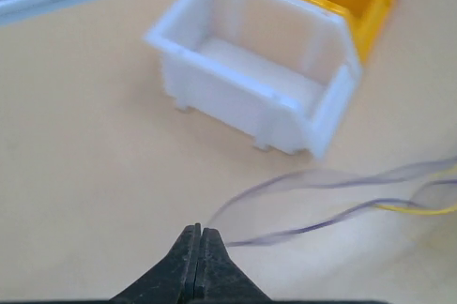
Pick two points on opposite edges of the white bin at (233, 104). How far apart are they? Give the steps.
Real size ≈ 18.8 cm
Edge pixels: (164, 15), (346, 104)
Apparent size = √((346 - 164)² + (104 - 15)²) = 203 px
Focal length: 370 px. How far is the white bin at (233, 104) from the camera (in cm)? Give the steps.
Distance = focal length × real size / apparent size = 370 × 18.8 / 203 = 34.3 cm
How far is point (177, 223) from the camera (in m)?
0.328
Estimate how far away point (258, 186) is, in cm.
34.8
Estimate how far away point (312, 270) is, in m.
0.319
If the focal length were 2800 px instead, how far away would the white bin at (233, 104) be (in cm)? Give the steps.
Distance = focal length × real size / apparent size = 2800 × 18.8 / 203 = 259.3 cm
